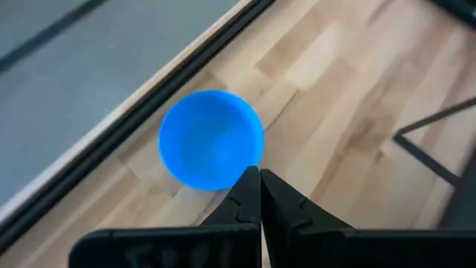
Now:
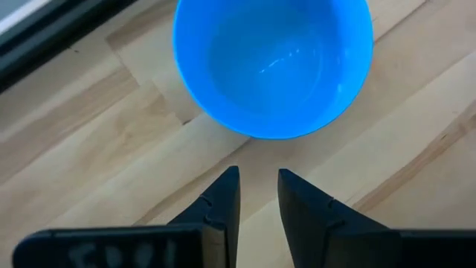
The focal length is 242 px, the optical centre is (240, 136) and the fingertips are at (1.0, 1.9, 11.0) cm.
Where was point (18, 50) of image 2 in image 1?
[68, 178]
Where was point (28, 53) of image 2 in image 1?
[74, 177]
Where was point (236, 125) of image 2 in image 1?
[207, 186]
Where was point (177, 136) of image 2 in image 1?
[169, 205]
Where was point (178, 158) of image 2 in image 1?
[173, 220]
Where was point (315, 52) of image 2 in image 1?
[237, 135]
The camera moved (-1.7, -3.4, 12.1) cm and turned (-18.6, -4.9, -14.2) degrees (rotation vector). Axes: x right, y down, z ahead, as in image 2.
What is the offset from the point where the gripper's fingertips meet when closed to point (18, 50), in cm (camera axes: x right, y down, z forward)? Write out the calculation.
Same point in image 1: (68, 178)
Lens distortion: small
With the camera's turn undone = (68, 178) rotated by (18.6, 4.9, 14.2) degrees = (98, 59)
Parallax in x = 98 - 18 = 80 px
Pixels from centre = 98 - 240 = -142 px
Depth = (focal length * move right - pixels from centre * move ahead) / parallax = (242 * (-1.7) - (-142) * 12.1) / 80 = (-411.4 - (-1718.2)) / 80 = 1306.8 / 80 = 16.3 cm
Right of the camera ≈ -15.2 cm
Down from the camera ≈ -5.9 cm
Offset = (right, down, depth) - fingertips = (-15.2, -5.9, 16.3) - (1.0, 1.9, 11.0) = (-16.2, -7.8, 5.3) cm
Between the fingers? no
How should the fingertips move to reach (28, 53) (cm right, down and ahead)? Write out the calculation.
Same point in image 1: (74, 177)
Lens distortion: small
With the camera's turn undone = (74, 177) rotated by (18.6, 4.9, 14.2) degrees = (104, 60)
Parallax in x = 104 - 28 = 76 px
Pixels from centre = 104 - 240 = -136 px
Depth = (focal length * move right - pixels from centre * move ahead) / parallax = (242 * (-1.7) - (-136) * 12.1) / 76 = (-411.4 - (-1645.6)) / 76 = 1234.2 / 76 = 16.2 cm
Right of the camera ≈ -14.4 cm
Down from the camera ≈ -5.6 cm
Offset = (right, down, depth) - fingertips = (-14.4, -5.6, 16.2) - (1.0, 1.9, 11.0) = (-15.4, -7.5, 5.2) cm
Between the fingers? no
